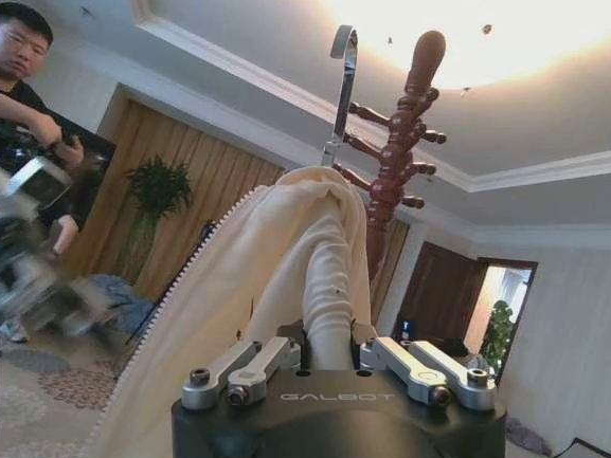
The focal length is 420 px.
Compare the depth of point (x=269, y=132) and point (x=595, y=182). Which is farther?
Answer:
Point (x=269, y=132)
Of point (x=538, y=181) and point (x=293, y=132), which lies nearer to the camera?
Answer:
Point (x=538, y=181)
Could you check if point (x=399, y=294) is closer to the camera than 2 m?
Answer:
No
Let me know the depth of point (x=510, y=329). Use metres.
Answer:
4.17 m
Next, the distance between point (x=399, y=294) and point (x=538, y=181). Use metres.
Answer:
2.15 m
